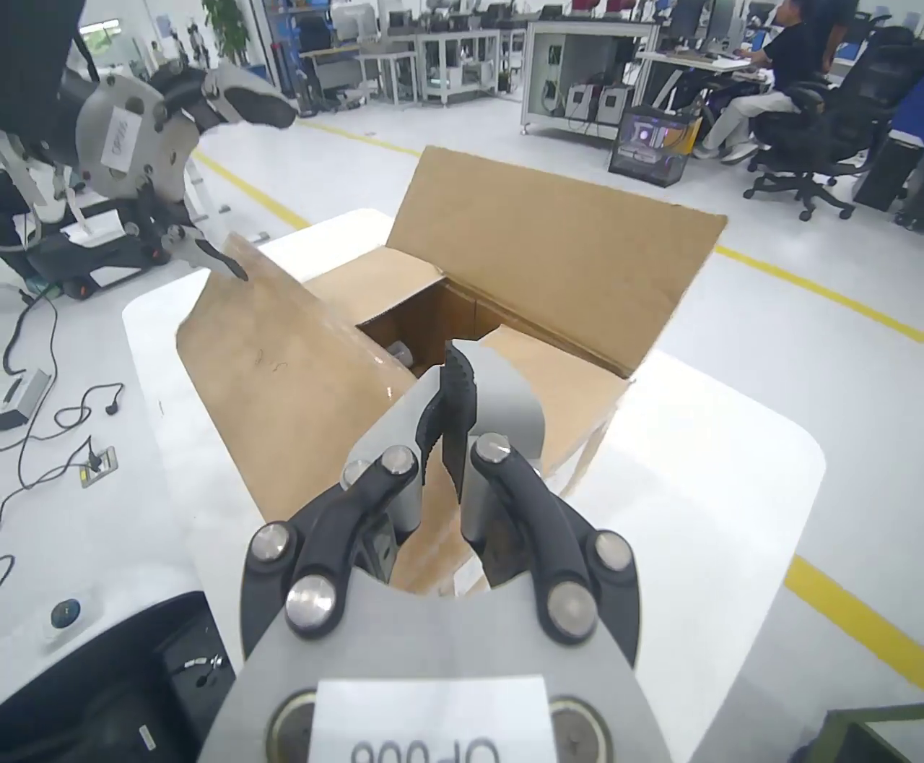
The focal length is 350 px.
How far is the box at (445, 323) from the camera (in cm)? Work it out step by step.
True size ≈ 39.1 cm
Edges: (179, 352), (681, 298)
Apparent size = sqrt((681 - 179)^2 + (352 - 298)^2) = 505 px
Distance = focal length * true size / apparent size = 350 * 39.1 / 505 = 27.1 cm
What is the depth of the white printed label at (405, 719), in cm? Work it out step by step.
True size ≈ 3.3 cm
Edges: (312, 719), (550, 719)
Apparent size = 550 - 312 = 238 px
Distance = focal length * true size / apparent size = 350 * 3.3 / 238 = 4.9 cm
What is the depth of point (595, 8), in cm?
287.4
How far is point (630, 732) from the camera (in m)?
0.045
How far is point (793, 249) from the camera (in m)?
1.746
